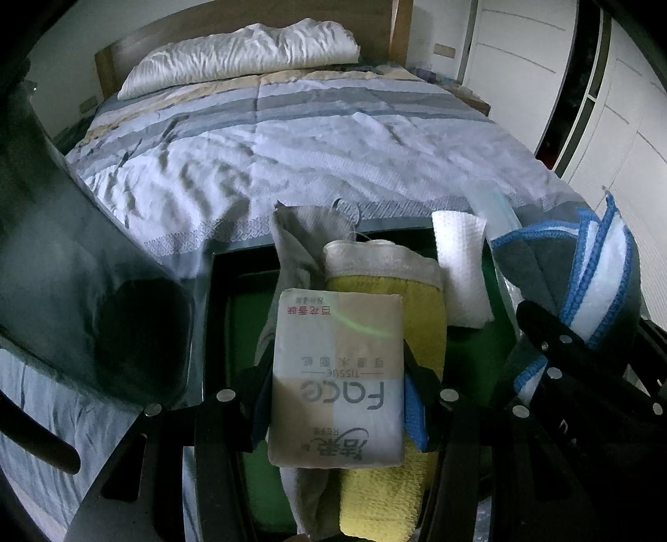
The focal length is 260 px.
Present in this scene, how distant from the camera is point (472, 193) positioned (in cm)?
23.1

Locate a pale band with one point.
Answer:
(383, 260)

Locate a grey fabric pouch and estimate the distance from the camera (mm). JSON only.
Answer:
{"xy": [300, 242], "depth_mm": 187}

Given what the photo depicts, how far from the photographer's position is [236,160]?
1.077ft

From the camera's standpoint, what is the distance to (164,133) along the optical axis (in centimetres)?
43.5

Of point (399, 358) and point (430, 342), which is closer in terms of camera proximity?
point (399, 358)

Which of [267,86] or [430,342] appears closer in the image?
[430,342]

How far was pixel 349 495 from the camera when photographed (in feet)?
0.358

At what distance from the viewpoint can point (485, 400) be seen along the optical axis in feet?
0.528

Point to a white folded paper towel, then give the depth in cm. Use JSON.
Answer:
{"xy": [458, 267], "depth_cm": 19.4}

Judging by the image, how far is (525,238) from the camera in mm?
115

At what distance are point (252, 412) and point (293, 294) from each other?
0.161 feet

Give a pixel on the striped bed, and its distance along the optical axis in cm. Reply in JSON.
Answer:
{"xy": [317, 150], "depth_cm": 33.8}

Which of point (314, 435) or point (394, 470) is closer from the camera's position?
point (314, 435)

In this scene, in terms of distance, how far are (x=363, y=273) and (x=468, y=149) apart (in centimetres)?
40.8

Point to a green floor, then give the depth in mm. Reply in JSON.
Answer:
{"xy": [246, 317], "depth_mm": 196}

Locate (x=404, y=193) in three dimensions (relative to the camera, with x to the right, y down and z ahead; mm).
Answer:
(85, -111, 290)

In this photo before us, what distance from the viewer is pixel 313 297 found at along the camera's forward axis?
0.102 meters

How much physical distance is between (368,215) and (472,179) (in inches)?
7.86

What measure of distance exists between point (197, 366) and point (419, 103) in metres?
0.739

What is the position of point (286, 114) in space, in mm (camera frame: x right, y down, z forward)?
(-99, -358, 450)

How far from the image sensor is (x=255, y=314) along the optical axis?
197 mm
